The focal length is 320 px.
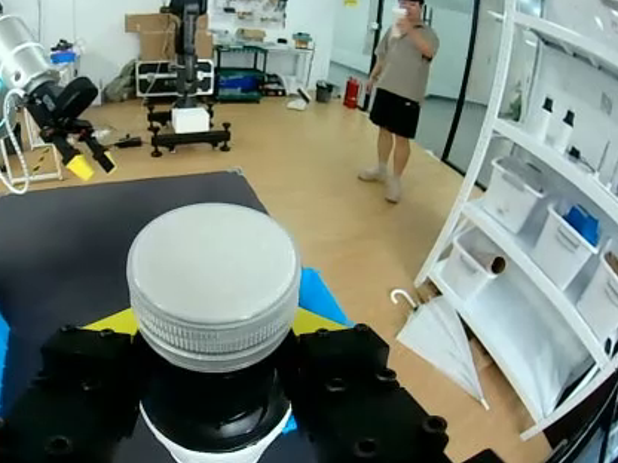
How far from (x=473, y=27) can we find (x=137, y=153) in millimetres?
3619

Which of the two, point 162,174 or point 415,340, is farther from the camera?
point 162,174

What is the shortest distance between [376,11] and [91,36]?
12.908 feet

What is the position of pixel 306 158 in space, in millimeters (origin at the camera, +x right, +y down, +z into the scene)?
(-10, -647, 2748)

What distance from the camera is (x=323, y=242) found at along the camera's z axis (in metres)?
1.915

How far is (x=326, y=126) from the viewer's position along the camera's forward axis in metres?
3.501

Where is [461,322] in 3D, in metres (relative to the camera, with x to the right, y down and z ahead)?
(0.771, 0.457, 1.382)

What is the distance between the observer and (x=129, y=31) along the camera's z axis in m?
2.914

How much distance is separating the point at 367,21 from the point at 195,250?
4871 millimetres

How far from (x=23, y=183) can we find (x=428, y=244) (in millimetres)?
2975

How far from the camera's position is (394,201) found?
7.928 ft

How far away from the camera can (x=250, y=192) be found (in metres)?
0.768

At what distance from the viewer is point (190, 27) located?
191.4 centimetres

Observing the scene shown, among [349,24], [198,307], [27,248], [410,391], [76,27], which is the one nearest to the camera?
[198,307]

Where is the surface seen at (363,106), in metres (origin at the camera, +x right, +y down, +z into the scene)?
(0.864, -1.788, 4.327)

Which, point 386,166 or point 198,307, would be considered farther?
point 386,166

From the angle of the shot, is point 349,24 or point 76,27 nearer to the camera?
point 76,27

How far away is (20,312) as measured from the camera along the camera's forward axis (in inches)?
13.33

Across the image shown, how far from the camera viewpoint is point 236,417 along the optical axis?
0.088 m

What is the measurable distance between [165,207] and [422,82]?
6.164 feet

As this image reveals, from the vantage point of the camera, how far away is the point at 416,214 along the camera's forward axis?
7.718 ft

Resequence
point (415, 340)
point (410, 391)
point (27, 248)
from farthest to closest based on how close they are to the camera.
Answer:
1. point (415, 340)
2. point (410, 391)
3. point (27, 248)

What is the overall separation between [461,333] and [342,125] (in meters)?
2.918
